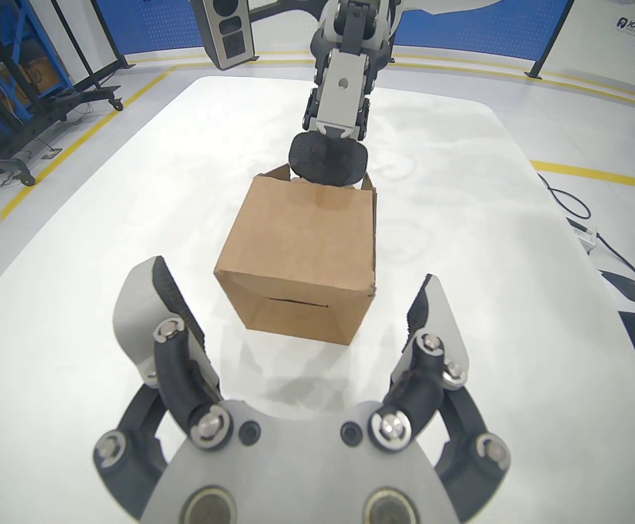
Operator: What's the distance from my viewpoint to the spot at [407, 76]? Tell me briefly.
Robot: About 2063 mm.
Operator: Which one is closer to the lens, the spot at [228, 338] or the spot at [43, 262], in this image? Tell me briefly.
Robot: Looks like the spot at [228, 338].
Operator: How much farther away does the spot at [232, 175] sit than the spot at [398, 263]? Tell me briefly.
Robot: Estimated 72 mm.
